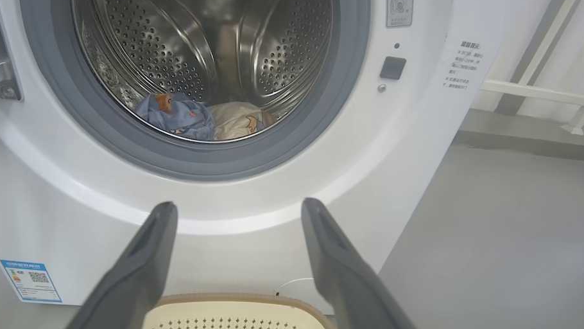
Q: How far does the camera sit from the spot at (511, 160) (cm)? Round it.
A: approx. 118 cm
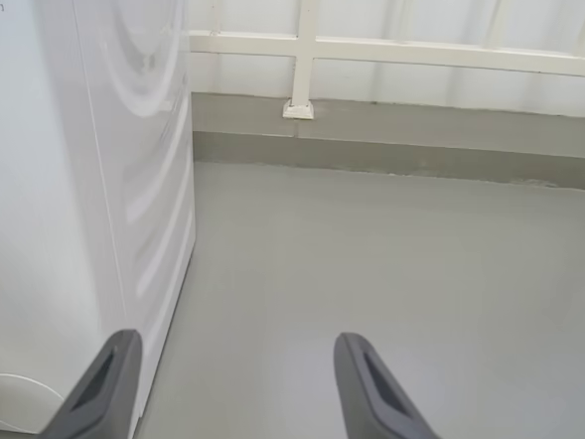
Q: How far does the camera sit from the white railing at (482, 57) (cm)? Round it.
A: approx. 104 cm
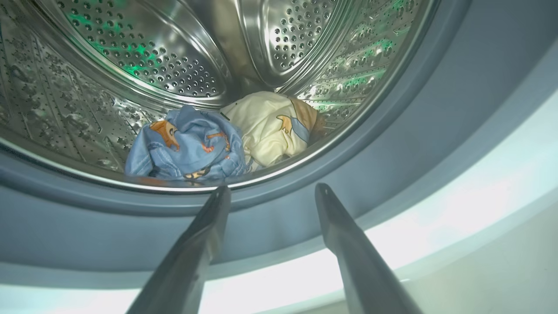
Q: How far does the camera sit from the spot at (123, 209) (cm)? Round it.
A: approx. 17 cm
